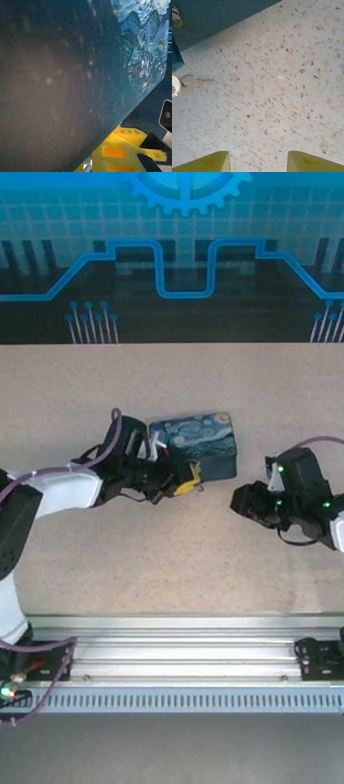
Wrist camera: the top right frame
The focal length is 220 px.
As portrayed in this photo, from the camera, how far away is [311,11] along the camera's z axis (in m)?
0.154

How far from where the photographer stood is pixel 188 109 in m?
0.275

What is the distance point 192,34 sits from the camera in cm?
16.9

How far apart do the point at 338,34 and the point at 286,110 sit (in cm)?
7.0

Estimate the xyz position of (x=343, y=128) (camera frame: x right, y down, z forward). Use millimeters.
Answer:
(57, 28, 145)

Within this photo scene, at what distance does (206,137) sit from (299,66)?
0.486ft

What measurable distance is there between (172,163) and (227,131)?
14.5 centimetres

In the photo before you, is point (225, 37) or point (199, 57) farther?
point (199, 57)

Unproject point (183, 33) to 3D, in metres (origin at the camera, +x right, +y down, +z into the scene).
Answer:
(-0.058, -0.041, 0.166)

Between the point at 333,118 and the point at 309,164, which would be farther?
the point at 333,118

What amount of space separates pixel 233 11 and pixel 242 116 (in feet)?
0.352

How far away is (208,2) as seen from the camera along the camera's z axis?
0.412 feet

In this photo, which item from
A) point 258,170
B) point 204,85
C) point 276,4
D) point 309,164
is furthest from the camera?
point 204,85

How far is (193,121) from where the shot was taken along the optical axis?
26.8cm

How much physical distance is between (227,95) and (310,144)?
0.098m

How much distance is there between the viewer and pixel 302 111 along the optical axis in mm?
165

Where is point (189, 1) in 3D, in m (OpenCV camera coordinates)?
(-0.041, -0.050, 0.125)

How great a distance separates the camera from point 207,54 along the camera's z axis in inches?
9.41

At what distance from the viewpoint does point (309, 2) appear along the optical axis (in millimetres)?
154

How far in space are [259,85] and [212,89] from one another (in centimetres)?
6.9

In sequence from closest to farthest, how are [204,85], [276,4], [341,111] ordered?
[341,111]
[276,4]
[204,85]

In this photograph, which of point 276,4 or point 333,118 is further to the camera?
point 276,4

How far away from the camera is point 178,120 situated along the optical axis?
29.3 centimetres
